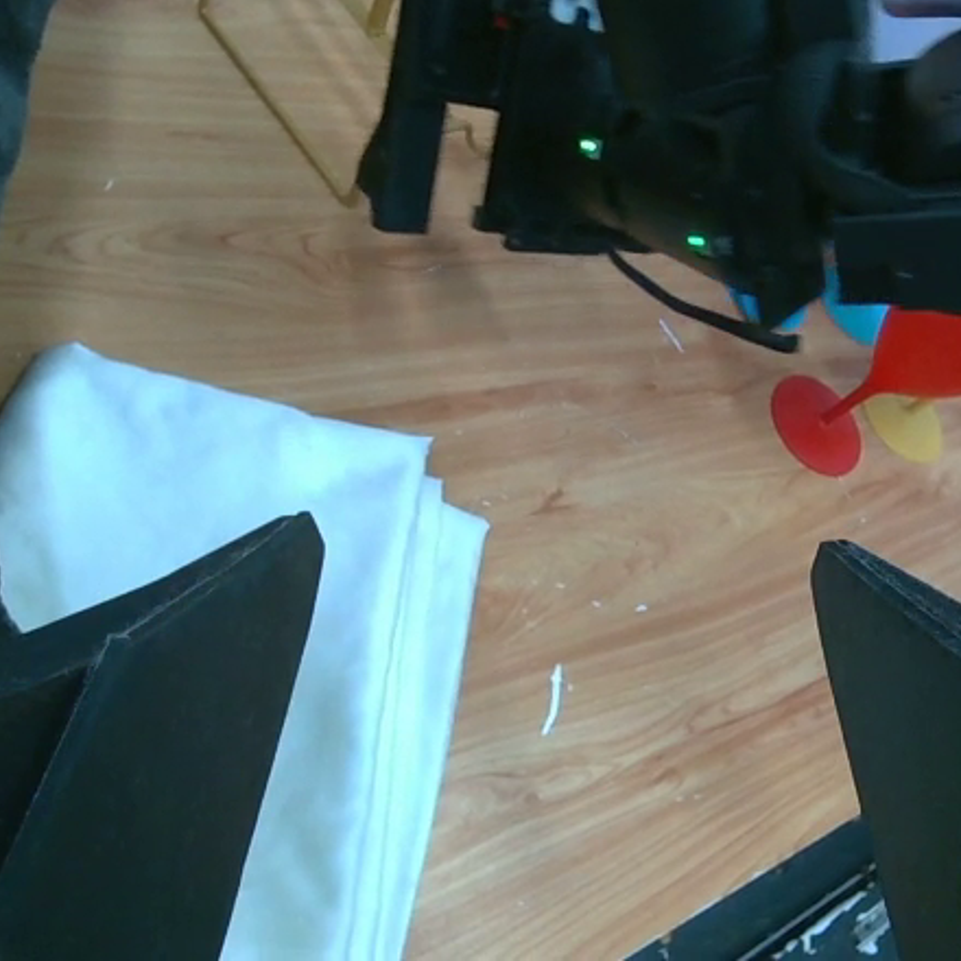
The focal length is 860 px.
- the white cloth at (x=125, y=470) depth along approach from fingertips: 12.5 centimeters.
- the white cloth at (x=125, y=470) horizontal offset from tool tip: Left by 18.0 centimeters.
